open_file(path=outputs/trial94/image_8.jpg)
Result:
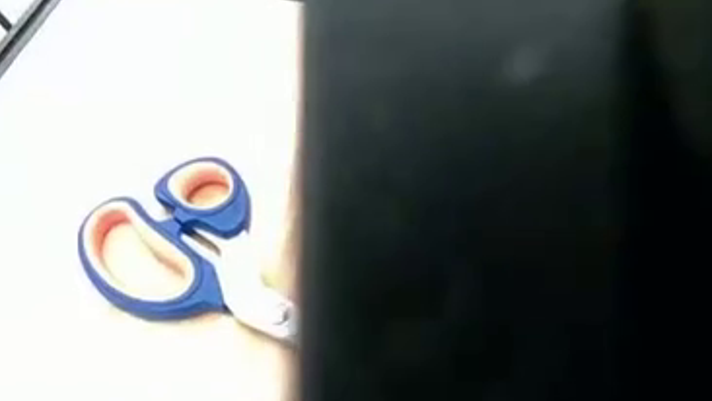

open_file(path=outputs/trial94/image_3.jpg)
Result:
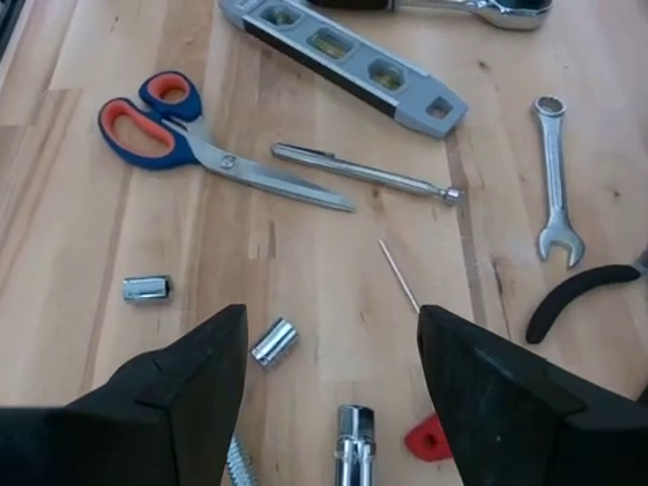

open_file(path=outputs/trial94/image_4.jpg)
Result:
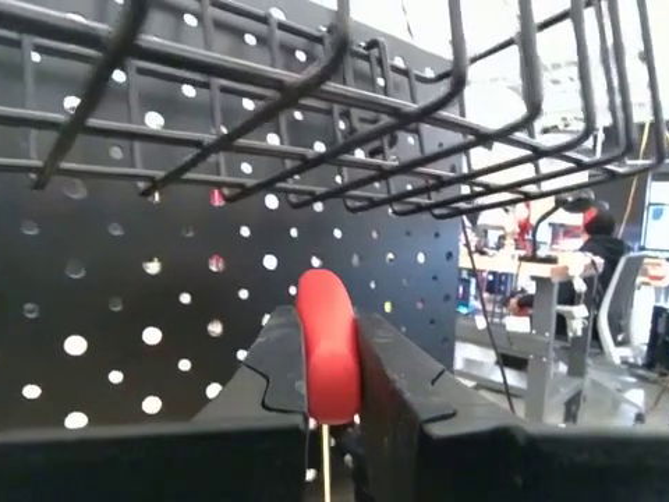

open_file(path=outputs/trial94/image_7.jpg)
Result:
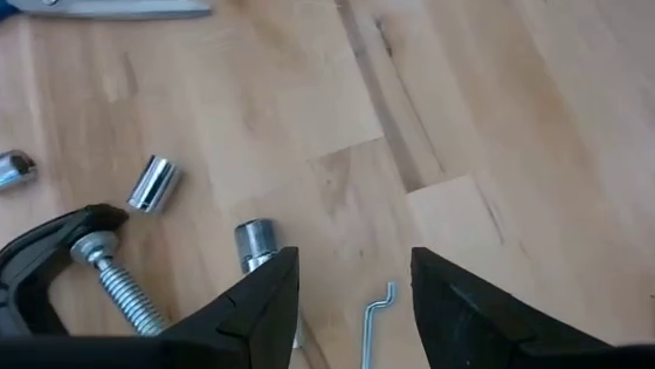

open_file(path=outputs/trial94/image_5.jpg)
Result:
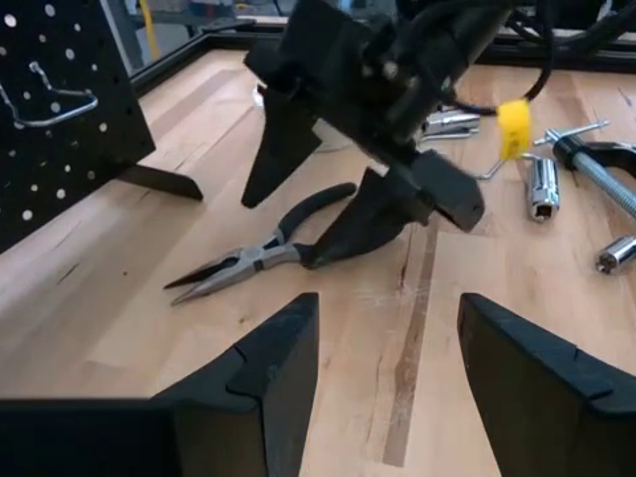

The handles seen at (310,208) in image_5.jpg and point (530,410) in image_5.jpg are 25.8 centimetres apart.
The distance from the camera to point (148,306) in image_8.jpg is 28.2 centimetres.
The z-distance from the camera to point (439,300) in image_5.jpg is 25.0 centimetres.
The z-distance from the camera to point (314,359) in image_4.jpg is 7.7 centimetres.
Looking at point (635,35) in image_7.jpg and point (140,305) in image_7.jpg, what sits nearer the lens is point (140,305) in image_7.jpg.
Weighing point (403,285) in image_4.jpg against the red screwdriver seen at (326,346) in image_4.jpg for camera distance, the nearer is the red screwdriver seen at (326,346) in image_4.jpg.
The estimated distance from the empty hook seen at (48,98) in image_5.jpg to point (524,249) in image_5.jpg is 32.2 centimetres.
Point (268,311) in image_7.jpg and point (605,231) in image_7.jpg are 17.3 centimetres apart.
